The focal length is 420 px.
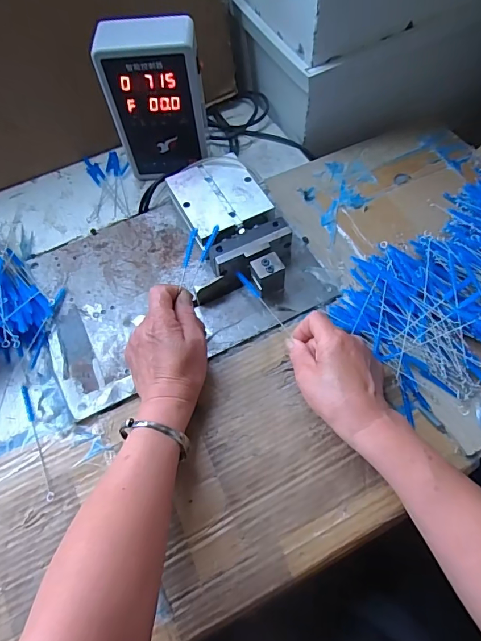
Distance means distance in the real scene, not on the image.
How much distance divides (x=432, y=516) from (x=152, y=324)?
0.932 ft

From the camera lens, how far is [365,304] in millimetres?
451

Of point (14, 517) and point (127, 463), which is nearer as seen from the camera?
point (127, 463)

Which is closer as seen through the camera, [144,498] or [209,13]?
[144,498]

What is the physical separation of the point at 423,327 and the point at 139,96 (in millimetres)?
406

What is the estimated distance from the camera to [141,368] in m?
0.41

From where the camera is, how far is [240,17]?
1.980 ft

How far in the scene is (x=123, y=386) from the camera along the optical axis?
441 mm

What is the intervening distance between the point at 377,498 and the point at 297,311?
0.665 ft

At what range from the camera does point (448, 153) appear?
23.36 inches

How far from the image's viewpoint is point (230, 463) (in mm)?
403

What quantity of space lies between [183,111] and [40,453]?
409mm

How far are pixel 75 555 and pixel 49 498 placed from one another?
15.2 centimetres

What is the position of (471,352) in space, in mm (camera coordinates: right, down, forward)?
(235, 32, 430)

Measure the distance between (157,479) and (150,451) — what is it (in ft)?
0.08

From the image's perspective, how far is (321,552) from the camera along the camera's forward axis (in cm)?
36.6

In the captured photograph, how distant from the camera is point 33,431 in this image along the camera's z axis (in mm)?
431

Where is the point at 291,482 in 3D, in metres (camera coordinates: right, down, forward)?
(0.048, 0.151, 0.396)

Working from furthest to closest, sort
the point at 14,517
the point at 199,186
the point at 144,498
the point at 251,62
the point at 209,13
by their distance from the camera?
1. the point at 251,62
2. the point at 209,13
3. the point at 199,186
4. the point at 14,517
5. the point at 144,498

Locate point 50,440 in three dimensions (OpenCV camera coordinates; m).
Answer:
(-0.190, 0.120, 0.424)

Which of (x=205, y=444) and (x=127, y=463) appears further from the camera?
(x=205, y=444)

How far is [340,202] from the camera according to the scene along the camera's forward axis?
1.798ft

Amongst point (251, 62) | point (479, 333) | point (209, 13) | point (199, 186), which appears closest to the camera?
point (479, 333)
